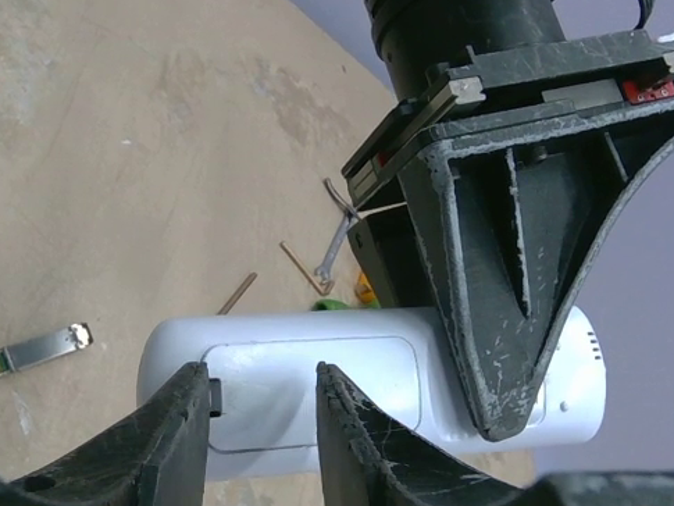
how far away is the point at x=452, y=95 from the camera in this shot
Tell me briefly. Answer: Roughly 15.9 cm from the viewpoint.
Estimate depth: the point at x=28, y=123. Answer in a sentence. Answer: The camera is 34.6 cm from the point at x=28, y=123.
Say which is nearer to the lens: the point at x=120, y=310 or the point at x=403, y=182. Answer in a sentence. Answer: It looks like the point at x=403, y=182 is nearer.
distance from the point at x=54, y=109 to the point at x=120, y=310? Answer in a sentence. Answer: I'd say 13.4 cm.
What's the depth to the point at x=54, y=109? Tell me briefly. Answer: 36.4 cm.
